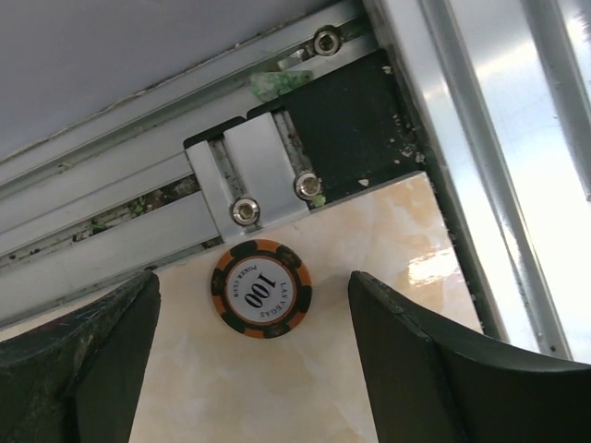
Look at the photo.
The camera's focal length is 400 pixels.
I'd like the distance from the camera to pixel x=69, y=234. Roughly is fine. 7 in.
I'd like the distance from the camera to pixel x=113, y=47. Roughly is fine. 6 in.
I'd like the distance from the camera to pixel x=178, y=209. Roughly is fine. 7 in.
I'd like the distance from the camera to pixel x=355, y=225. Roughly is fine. 6 in.
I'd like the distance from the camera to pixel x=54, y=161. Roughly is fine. 8 in.
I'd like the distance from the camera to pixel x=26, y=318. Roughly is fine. 7 in.
